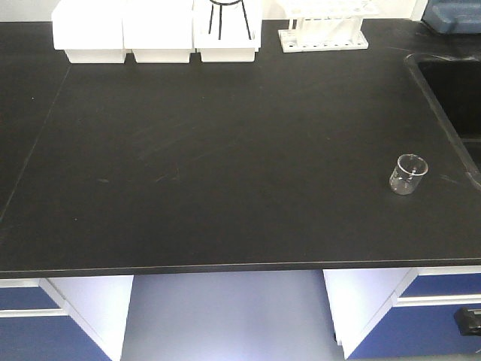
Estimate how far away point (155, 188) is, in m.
0.657
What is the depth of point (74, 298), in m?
0.770
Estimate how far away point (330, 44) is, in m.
0.953
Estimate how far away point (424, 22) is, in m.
1.018
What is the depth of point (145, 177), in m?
0.672
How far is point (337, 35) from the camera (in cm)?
95.0
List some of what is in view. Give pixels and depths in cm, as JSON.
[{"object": "clear glass beaker", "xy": [404, 179], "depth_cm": 66.2}, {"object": "white test tube rack", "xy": [314, 25], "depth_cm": 93.3}, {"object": "blue plastic drying rack", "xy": [449, 16], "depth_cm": 96.9}]
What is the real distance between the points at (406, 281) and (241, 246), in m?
0.354
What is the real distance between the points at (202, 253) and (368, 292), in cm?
53.1
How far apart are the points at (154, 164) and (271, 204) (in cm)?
23.4
